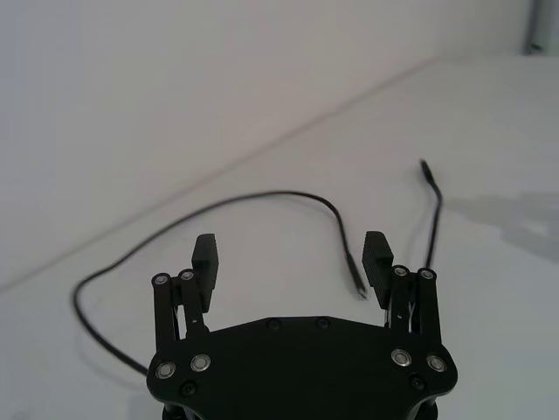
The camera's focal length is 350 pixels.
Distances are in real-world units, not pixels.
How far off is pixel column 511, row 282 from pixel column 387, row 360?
Just about 0.195 meters.

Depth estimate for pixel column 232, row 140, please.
About 0.458 meters from the camera.

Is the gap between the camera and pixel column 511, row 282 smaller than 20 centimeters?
No.

